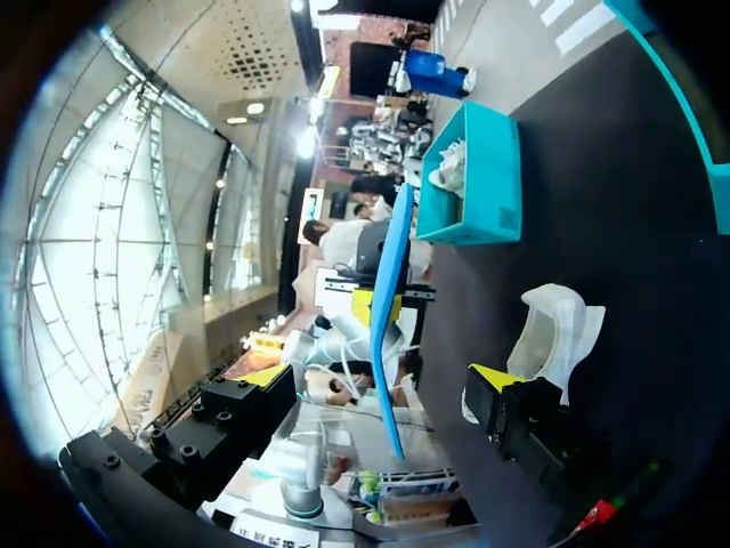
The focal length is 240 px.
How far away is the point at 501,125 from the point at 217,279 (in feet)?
21.80

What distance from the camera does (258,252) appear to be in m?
6.64

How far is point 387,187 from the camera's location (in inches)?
73.75

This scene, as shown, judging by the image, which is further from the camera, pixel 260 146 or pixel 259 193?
pixel 259 193

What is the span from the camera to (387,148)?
4.35m

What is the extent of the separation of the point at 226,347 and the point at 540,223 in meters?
6.93

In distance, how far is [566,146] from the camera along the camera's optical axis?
27.6 centimetres

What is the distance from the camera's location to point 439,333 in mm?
840

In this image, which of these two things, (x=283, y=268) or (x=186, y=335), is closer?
(x=186, y=335)

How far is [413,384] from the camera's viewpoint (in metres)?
1.06

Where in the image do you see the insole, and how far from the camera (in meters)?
(381,314), 0.161 meters

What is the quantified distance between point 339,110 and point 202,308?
6.25 m

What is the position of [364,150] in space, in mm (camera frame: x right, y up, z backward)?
(-348, 2727, -4493)

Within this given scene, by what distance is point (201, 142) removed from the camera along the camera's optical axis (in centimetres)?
373.6

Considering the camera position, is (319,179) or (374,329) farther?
(319,179)

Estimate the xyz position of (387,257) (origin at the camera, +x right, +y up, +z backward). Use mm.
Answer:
(4, 16, -167)

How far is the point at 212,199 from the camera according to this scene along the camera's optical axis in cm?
472.1

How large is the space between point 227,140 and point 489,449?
731.4 centimetres
